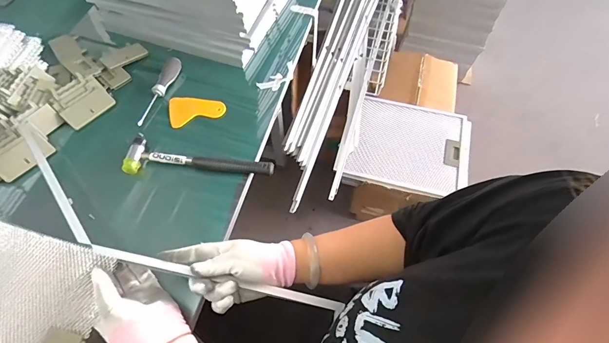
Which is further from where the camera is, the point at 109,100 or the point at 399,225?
the point at 109,100

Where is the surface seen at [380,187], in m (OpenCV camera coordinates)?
(0.200, 0.043, 0.906)

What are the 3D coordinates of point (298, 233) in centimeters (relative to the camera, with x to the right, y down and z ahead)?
(-2.2, 22.5, 124.0)

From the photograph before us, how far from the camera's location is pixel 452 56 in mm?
1581

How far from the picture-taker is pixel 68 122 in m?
0.609

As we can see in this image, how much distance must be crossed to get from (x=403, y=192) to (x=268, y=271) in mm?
544

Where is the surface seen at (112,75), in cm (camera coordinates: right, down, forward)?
(-37.5, -18.8, 67.0)

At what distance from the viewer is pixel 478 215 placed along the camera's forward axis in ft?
1.037

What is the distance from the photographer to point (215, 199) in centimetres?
122.9

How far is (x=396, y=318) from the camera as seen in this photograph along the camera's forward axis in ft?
0.984

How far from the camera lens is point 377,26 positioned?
1045mm

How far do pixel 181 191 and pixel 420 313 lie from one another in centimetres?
106.2

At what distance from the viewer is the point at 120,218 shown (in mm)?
1179

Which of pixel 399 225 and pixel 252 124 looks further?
pixel 252 124

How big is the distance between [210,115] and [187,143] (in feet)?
1.239

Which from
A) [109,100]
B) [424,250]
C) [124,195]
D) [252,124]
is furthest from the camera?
[124,195]

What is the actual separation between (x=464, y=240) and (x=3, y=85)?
76.1 cm

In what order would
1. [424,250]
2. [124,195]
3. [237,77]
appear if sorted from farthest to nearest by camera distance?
[124,195], [237,77], [424,250]

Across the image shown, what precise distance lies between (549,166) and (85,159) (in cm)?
199.7

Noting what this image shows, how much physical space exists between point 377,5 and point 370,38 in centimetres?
15.5

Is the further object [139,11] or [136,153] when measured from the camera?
[139,11]

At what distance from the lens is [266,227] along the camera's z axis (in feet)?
3.864

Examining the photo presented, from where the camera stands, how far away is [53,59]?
0.691 meters
